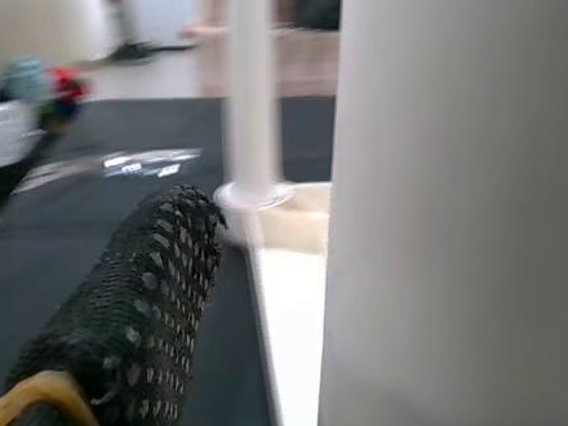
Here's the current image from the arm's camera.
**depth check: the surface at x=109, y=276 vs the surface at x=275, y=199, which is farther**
the surface at x=275, y=199

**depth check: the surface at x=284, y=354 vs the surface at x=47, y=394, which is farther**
the surface at x=284, y=354

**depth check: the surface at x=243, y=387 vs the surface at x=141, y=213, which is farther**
the surface at x=243, y=387

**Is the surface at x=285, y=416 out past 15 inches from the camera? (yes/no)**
no

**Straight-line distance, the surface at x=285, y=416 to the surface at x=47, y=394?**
about 8.2 inches

